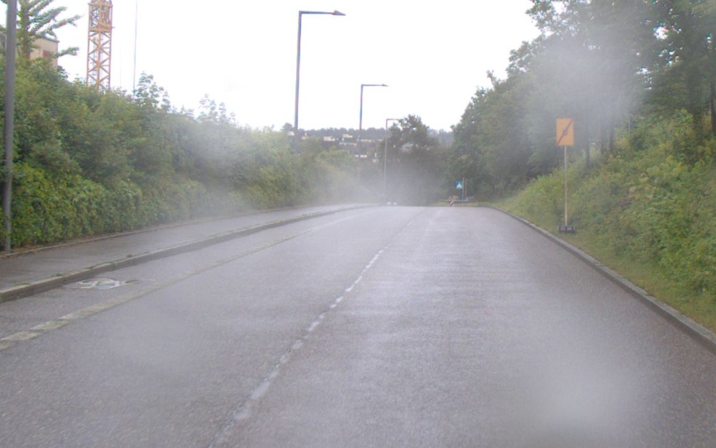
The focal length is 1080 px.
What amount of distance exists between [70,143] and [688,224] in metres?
12.8

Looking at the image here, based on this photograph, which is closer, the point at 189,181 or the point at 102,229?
the point at 102,229

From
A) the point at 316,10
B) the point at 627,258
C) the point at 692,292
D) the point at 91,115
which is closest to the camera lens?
the point at 692,292

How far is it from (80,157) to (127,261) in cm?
531

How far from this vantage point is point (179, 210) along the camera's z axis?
28.0 metres

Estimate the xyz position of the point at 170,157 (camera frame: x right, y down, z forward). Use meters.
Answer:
(-4.58, -1.57, 27.30)

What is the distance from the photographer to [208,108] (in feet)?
123

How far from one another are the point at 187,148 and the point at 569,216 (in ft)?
36.8

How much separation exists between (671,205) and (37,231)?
10.3 meters

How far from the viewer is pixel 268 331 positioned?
33.0 ft

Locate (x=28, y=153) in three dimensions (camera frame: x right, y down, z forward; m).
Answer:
(-5.83, -1.20, 19.95)

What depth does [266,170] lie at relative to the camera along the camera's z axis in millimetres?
42488

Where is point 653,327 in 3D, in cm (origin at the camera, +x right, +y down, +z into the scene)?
(285, 96, 1032)

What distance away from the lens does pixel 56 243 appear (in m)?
18.9

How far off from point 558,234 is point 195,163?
451 inches

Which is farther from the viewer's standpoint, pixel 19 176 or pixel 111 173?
pixel 111 173

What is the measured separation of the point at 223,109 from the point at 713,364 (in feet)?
101

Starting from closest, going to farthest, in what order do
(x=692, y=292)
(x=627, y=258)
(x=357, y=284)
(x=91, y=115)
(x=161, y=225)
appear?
(x=692, y=292)
(x=357, y=284)
(x=627, y=258)
(x=91, y=115)
(x=161, y=225)

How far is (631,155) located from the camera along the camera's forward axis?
33167 mm

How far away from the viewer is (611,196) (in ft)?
76.2

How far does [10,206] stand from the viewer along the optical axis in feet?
57.2

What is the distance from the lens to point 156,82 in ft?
101

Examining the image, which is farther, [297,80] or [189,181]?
[297,80]
